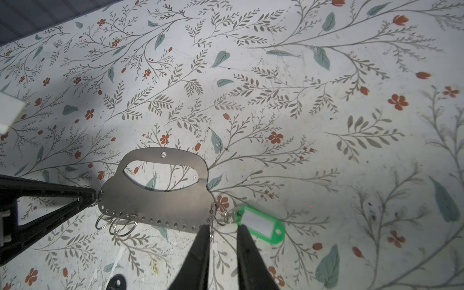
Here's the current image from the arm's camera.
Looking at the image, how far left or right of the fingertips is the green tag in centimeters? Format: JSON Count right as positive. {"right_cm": 4}
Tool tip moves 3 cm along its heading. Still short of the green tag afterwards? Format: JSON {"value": true}
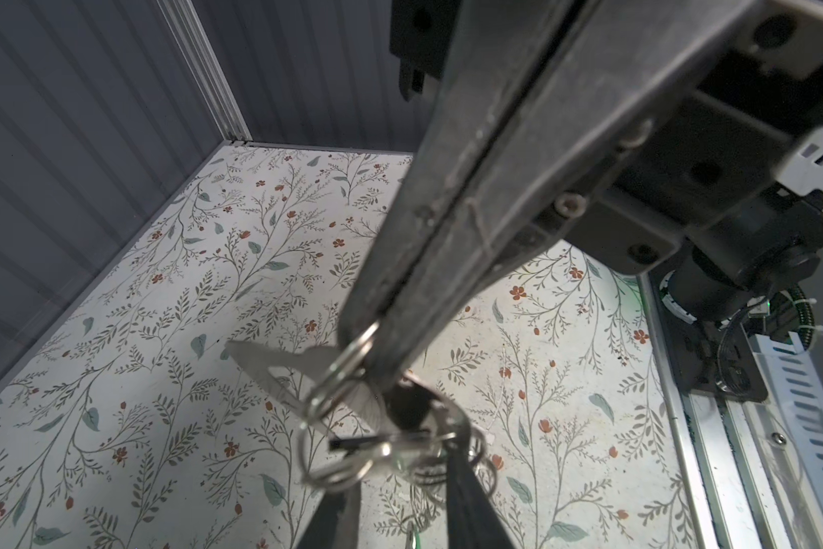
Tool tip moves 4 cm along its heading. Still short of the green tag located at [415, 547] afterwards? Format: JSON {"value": true}
